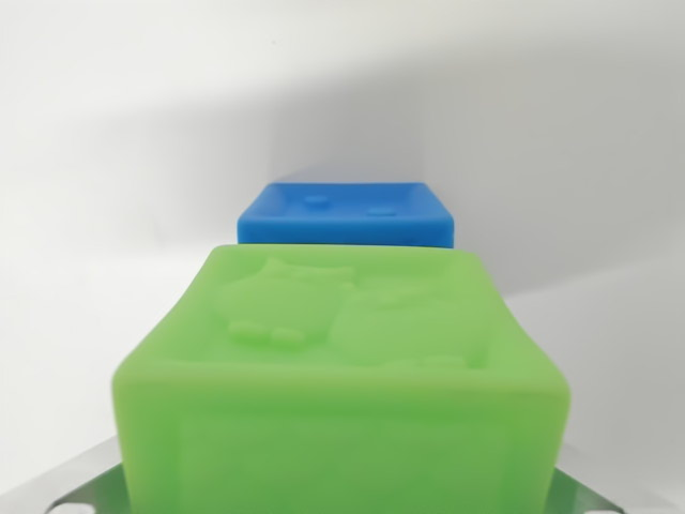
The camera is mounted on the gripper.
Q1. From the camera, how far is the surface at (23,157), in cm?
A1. 18.2

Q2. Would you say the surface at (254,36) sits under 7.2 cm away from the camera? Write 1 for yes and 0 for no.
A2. 0

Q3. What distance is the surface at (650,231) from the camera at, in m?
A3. 0.186

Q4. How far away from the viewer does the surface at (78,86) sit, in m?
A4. 0.175

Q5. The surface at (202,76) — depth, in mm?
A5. 173

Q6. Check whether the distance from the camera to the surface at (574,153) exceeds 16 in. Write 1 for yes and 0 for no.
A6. 0

